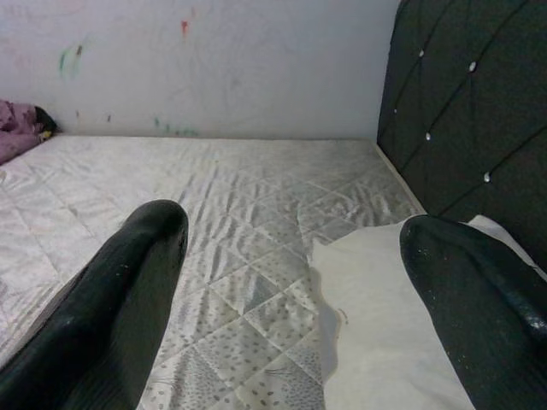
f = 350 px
[request] Tell me how far into the scene the spot @ 385,341 sits, measured from the camera. [inches]
[reply] The depth is 14.7 in.
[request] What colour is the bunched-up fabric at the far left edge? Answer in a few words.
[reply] Mostly purple
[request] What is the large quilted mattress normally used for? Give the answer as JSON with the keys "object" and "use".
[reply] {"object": "mattress", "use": "lying down and sleeping on"}
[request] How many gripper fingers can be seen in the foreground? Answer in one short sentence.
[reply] There are two gripper fingers in view.
